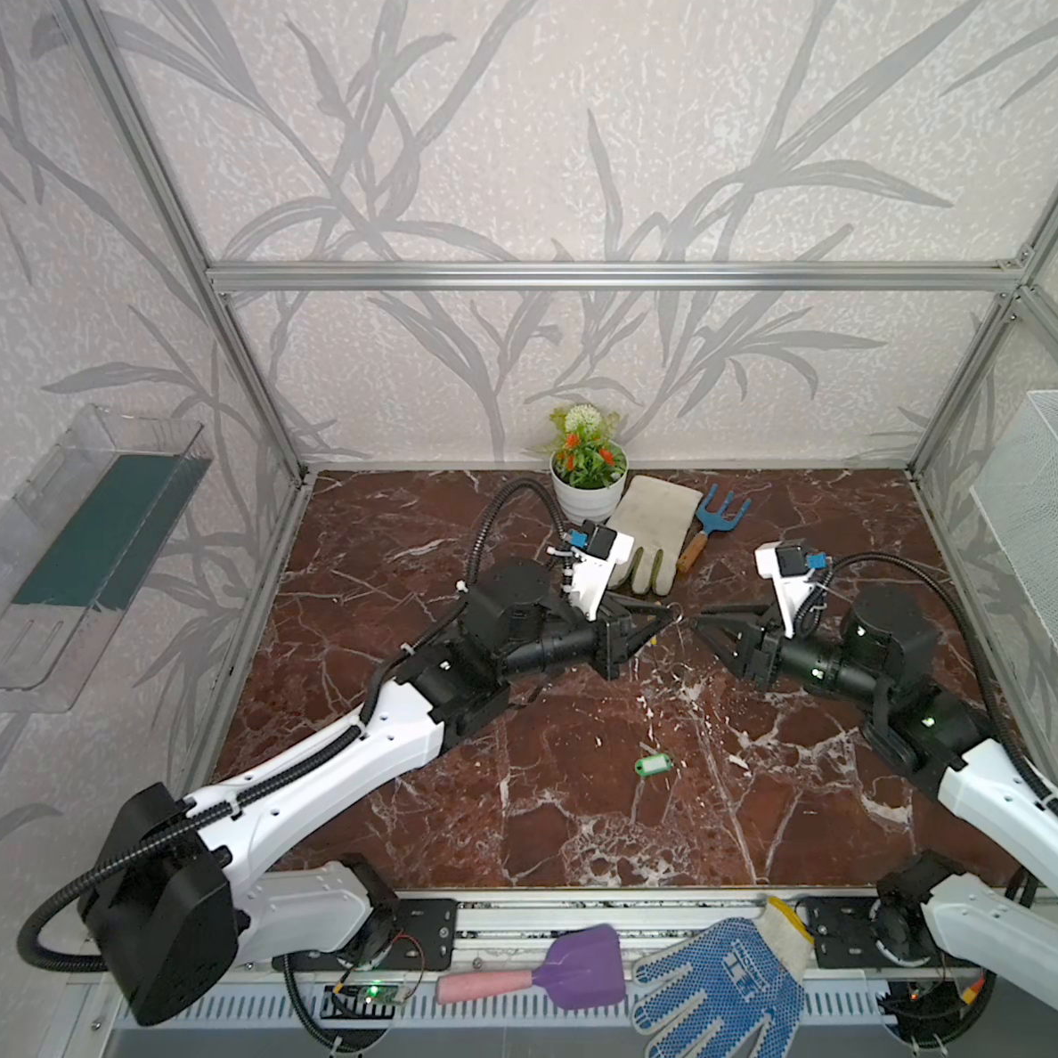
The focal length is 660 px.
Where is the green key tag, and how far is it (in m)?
(648, 765), 0.880 m
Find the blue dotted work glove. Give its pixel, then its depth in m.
(752, 970), 0.724 m
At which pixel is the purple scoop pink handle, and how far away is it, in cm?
(584, 967), 72.6 cm
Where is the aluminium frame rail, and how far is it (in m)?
(222, 273), 0.959 m
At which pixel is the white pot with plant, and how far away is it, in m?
(590, 462), 1.028 m
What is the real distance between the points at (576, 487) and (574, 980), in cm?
64.7
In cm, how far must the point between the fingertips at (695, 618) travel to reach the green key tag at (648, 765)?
27.4
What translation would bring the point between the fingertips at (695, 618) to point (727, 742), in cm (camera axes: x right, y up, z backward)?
7.5, -19.7, -18.4
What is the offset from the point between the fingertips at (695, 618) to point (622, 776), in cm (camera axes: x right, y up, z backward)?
-7.2, -23.3, -15.4
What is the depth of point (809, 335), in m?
1.08
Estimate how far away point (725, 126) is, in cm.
84.3
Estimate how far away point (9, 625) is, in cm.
65.2
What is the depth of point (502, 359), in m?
1.11
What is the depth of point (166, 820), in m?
0.42
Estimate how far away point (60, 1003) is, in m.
0.72
